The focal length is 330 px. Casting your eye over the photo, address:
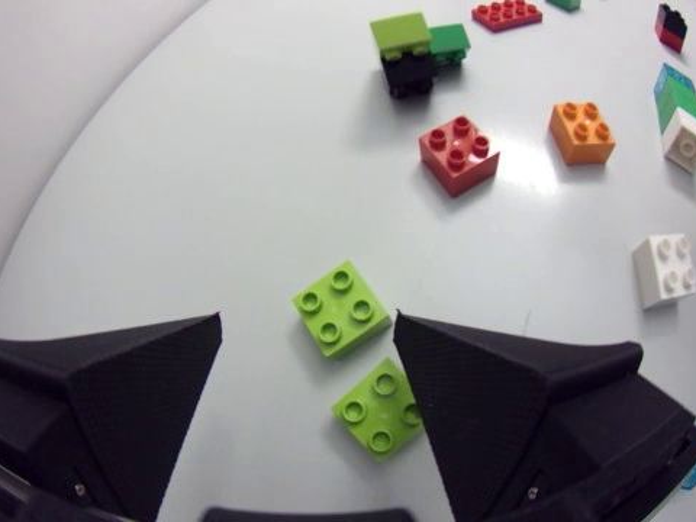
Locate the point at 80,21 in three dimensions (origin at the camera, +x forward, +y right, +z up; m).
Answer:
(0.254, -0.372, 0.342)

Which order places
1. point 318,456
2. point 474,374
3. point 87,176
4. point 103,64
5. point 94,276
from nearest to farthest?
point 474,374
point 318,456
point 94,276
point 87,176
point 103,64

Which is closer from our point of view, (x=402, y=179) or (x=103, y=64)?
(x=402, y=179)

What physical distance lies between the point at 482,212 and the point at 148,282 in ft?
0.69

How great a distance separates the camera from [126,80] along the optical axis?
1.164 feet

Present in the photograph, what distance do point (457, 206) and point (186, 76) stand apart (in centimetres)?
32.2

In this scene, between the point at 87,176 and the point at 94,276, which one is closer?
the point at 94,276

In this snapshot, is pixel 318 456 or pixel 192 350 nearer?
pixel 192 350

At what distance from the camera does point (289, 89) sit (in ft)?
0.75

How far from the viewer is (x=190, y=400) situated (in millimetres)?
81

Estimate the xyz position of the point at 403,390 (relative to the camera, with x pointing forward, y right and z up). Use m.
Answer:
(0.119, 0.022, -0.050)

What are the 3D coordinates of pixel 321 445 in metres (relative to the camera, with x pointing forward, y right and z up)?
(0.135, -0.010, -0.085)

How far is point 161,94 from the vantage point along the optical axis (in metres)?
0.29

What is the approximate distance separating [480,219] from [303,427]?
0.13 m

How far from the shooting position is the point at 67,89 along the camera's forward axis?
29.7 cm

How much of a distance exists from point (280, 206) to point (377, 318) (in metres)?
0.09

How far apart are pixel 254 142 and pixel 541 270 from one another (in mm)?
198

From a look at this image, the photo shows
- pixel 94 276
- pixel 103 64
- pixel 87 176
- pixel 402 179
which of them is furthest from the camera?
pixel 103 64

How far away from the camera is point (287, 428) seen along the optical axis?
0.14 metres

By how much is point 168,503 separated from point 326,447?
110 mm

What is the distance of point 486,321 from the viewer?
13.9 centimetres

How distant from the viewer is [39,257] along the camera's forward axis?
0.26 meters

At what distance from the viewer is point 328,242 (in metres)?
0.17
